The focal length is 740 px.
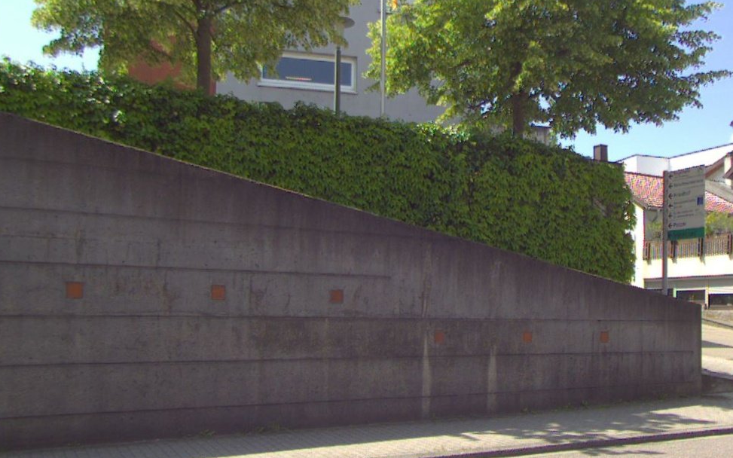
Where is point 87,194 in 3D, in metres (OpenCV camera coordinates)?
(-2.90, -0.33, 7.96)

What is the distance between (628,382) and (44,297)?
27.7 feet

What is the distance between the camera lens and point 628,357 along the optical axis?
37.4 feet

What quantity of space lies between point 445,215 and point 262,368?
16.9 ft

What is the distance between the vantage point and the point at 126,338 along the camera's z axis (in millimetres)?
8031

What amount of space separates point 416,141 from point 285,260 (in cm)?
416

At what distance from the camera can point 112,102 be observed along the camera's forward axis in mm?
10614

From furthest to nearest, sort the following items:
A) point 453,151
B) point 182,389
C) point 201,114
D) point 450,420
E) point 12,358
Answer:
point 453,151, point 201,114, point 450,420, point 182,389, point 12,358

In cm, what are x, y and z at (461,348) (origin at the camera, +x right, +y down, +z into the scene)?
(130, 156, 995)

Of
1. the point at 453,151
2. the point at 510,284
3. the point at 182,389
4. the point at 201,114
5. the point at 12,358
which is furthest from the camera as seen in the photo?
the point at 453,151

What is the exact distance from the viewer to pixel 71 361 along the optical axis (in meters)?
7.77

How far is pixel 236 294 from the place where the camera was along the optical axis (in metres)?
8.62

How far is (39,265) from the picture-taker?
7.68m

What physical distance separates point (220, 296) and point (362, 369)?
6.62 ft

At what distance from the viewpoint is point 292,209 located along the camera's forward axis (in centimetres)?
898

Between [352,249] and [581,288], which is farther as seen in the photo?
[581,288]

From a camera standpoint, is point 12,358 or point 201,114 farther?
point 201,114

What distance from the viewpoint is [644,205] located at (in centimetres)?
3401

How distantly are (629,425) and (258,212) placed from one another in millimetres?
5155

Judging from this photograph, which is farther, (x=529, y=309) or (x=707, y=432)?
(x=529, y=309)

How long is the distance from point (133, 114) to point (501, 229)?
626cm

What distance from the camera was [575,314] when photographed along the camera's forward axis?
1098 cm

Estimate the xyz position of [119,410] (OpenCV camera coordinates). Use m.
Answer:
(-2.63, 1.86, 7.91)
